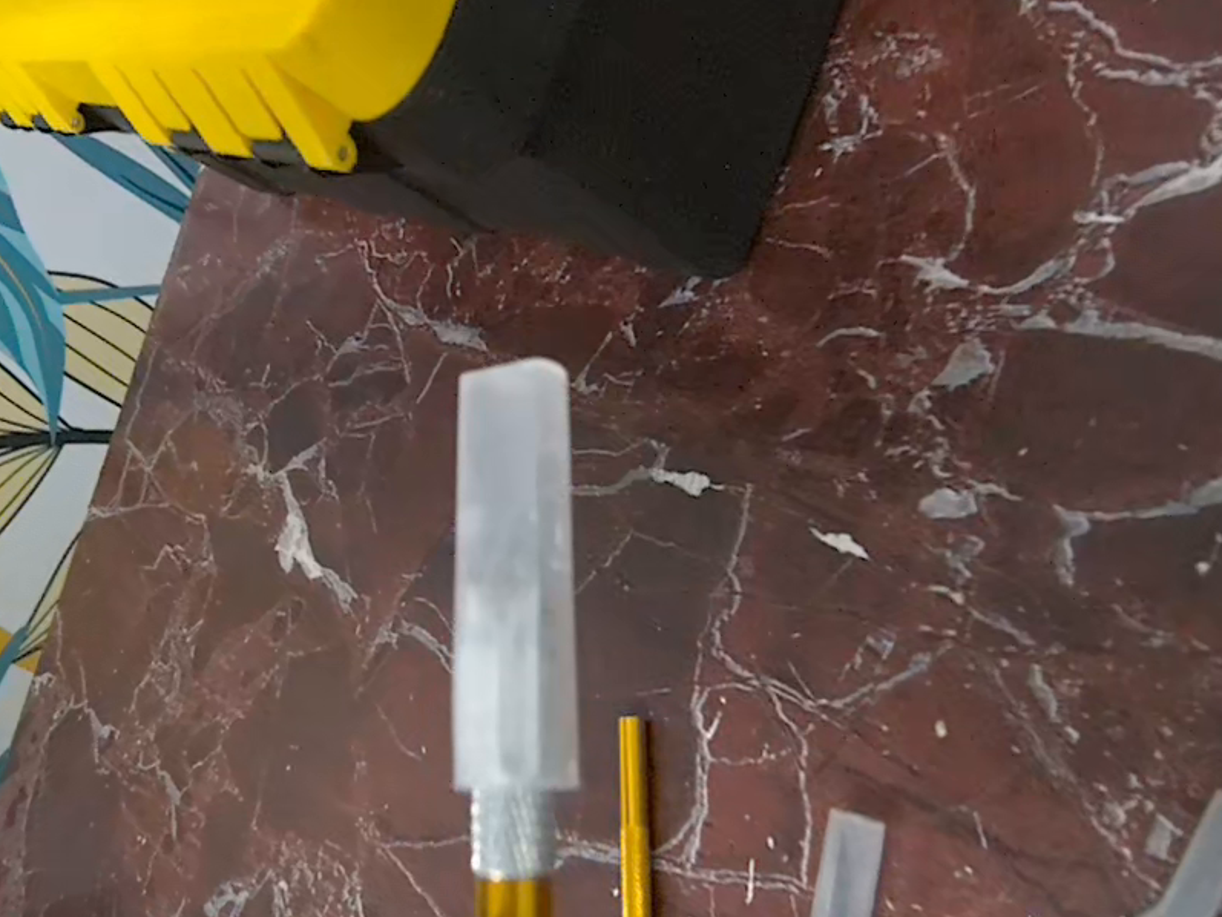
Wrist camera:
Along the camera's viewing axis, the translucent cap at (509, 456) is 9.6 centimetres out.
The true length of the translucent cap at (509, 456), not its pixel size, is 3.8 centimetres.
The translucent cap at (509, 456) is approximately 1.1 centimetres in width.
